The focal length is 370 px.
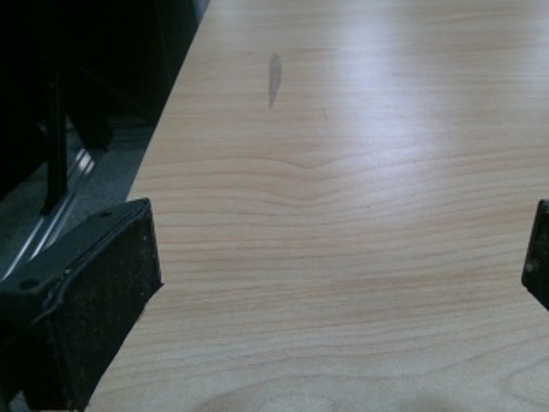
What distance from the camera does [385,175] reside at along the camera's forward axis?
0.686 ft

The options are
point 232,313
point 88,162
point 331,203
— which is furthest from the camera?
point 88,162

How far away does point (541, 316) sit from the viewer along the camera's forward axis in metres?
0.139

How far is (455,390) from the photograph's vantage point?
124 millimetres

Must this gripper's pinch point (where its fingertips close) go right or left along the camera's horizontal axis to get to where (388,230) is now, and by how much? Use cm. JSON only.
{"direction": "right", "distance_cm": 3.8}

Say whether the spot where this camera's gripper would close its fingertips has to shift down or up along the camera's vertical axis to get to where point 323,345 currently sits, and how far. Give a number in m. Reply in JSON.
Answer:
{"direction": "down", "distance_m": 0.052}

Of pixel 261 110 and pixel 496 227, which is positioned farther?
pixel 261 110

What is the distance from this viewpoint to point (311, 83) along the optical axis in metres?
0.296

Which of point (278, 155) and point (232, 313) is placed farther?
point (278, 155)

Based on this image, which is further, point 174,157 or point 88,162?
point 88,162

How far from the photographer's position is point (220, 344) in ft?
0.482

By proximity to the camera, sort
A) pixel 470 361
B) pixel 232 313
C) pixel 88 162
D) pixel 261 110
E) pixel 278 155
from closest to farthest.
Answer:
pixel 470 361 → pixel 232 313 → pixel 278 155 → pixel 261 110 → pixel 88 162

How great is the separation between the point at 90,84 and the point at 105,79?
5.0cm

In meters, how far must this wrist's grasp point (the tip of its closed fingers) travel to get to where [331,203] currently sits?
0.087

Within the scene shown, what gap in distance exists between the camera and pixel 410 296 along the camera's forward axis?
15.3 cm

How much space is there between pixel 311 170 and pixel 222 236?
6.7 centimetres

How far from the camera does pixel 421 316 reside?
5.73 inches

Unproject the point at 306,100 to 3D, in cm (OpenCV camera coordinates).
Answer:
(2.4, -7.9, 27.7)

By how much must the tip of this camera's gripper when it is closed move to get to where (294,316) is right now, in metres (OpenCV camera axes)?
(-0.010, 0.043, 0.041)

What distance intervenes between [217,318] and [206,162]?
4.20 inches

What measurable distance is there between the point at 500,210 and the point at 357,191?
0.073 m

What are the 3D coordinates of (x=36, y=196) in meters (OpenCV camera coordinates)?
(-0.680, -0.027, 1.117)

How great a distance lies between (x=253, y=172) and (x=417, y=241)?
10.0 centimetres

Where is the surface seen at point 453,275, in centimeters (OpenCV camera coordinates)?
(7.9, 3.0, 15.7)

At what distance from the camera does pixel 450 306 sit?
0.147m

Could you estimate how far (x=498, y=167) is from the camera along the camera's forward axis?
0.206 metres

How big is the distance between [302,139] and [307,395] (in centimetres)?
15.6
